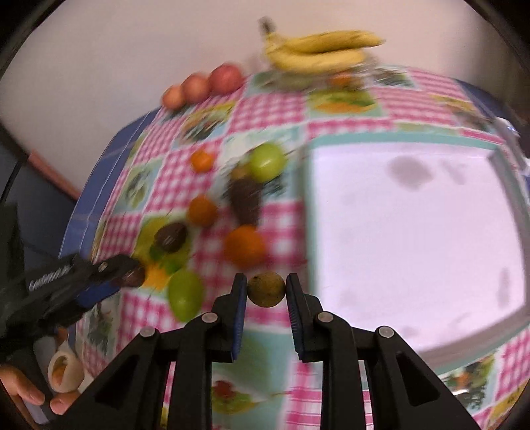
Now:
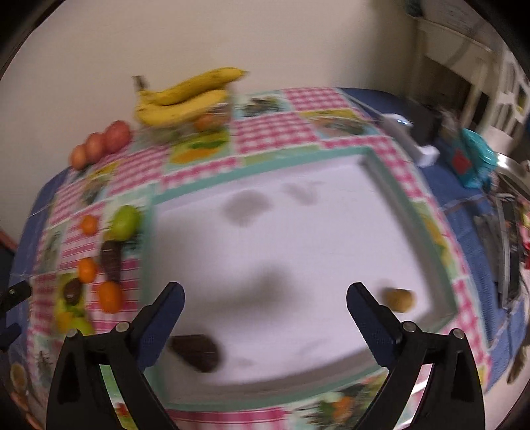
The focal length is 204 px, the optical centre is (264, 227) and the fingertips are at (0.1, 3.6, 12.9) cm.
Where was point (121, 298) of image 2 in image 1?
[262, 248]
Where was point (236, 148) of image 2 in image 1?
[386, 112]
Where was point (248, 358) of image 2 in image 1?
[414, 327]
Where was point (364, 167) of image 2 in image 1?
[492, 162]
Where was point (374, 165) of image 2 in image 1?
[500, 163]
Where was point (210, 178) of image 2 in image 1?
[368, 134]
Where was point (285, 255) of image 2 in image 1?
[451, 227]
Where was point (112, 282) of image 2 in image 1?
[253, 228]
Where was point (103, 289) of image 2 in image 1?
[240, 235]
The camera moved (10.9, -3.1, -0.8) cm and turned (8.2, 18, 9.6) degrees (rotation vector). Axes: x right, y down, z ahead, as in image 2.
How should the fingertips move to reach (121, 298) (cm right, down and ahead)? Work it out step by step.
In image 1: (262, 248)
Lens distortion: too large to triangulate
Depth by eye ≈ 17.6 cm
Right of the camera ≈ -16.0 cm
Down from the camera ≈ 8.0 cm
From the fingertips = (right, down, depth) - fingertips = (-16.0, 8.0, 17.6) - (0.1, 3.6, 12.9) = (-16.1, 4.4, 4.7) cm
Between the fingers? no
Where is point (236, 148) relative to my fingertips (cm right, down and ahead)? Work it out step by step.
In image 1: (386, 112)
Lens distortion: too large to triangulate
Depth by eye ≈ 28.1 cm
Right of the camera ≈ -4.0 cm
Down from the camera ≈ -11.6 cm
From the fingertips = (right, down, depth) - fingertips = (-4.0, -11.6, 28.1) - (0.1, 3.6, 12.9) = (-4.1, -15.2, 15.2) cm
Between the fingers? no
